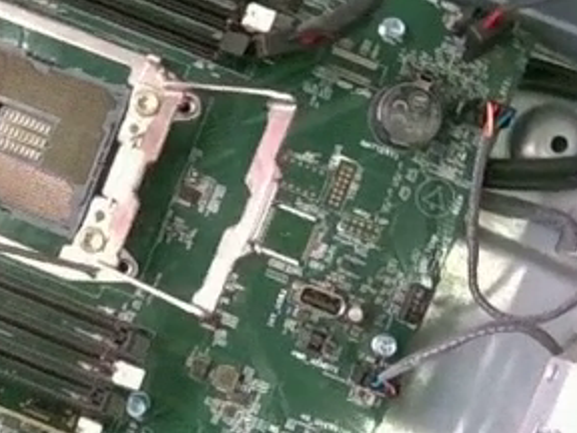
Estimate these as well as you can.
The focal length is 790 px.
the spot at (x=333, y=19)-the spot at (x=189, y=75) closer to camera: the spot at (x=333, y=19)
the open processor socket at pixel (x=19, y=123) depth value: 24.8 centimetres
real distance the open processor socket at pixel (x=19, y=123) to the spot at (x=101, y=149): 2.8 centimetres
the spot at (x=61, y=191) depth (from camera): 24.7 centimetres
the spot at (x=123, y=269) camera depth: 25.4 centimetres
